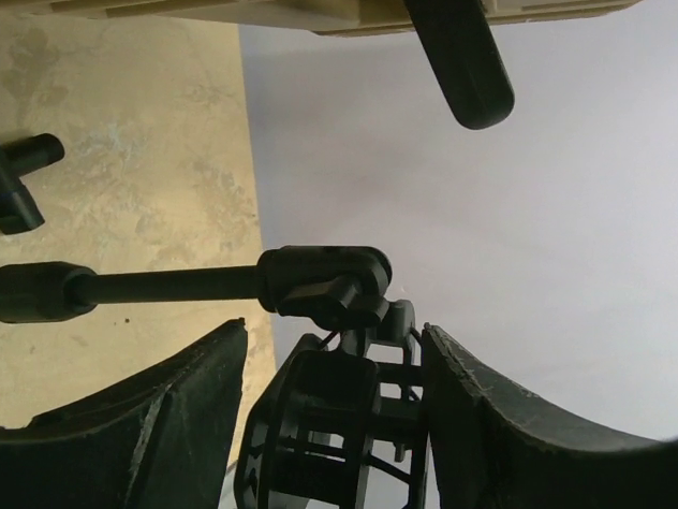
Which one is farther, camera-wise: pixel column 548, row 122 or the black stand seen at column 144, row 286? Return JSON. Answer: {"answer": "pixel column 548, row 122"}
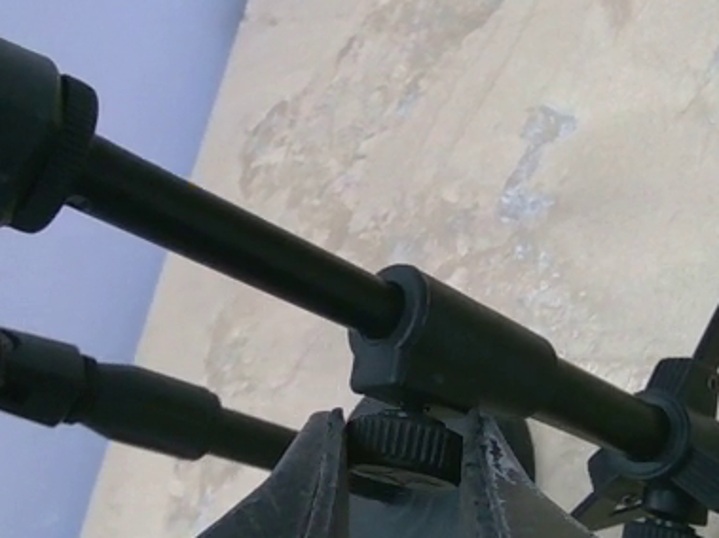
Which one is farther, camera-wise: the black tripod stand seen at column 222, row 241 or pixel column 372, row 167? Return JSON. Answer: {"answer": "pixel column 372, row 167"}
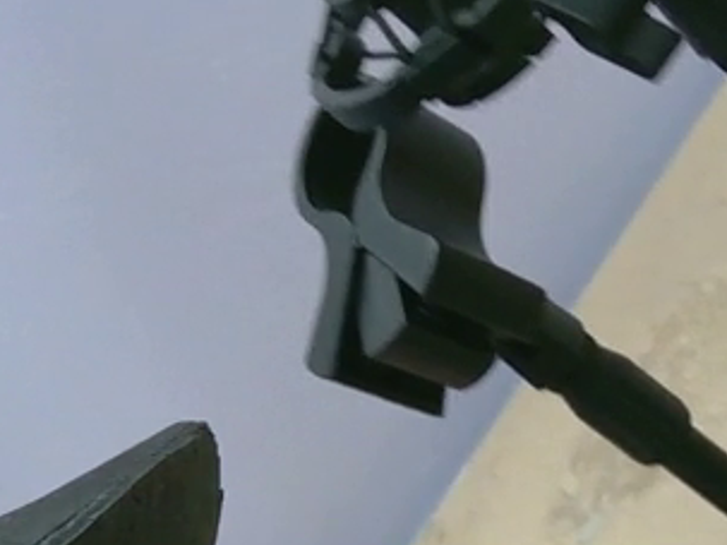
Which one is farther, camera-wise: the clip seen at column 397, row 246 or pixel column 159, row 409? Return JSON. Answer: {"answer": "pixel column 159, row 409"}
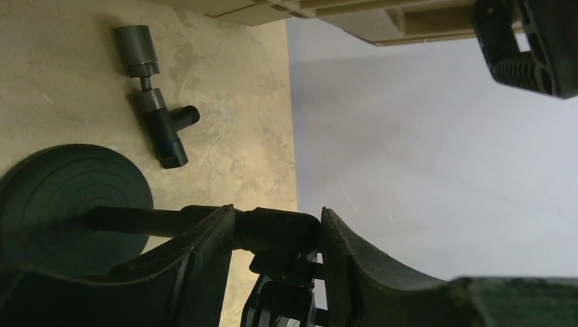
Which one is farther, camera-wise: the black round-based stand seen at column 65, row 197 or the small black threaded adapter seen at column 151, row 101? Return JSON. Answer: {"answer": "small black threaded adapter"}
